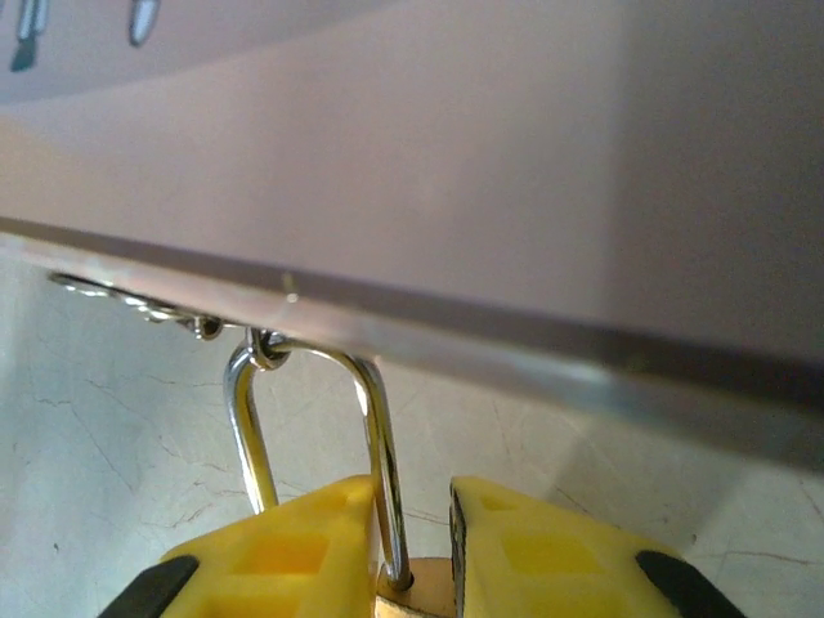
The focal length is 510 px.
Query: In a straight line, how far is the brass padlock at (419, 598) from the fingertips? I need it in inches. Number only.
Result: 0.7
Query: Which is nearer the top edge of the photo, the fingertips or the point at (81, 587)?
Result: the fingertips
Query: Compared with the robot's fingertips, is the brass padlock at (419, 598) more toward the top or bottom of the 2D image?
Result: bottom
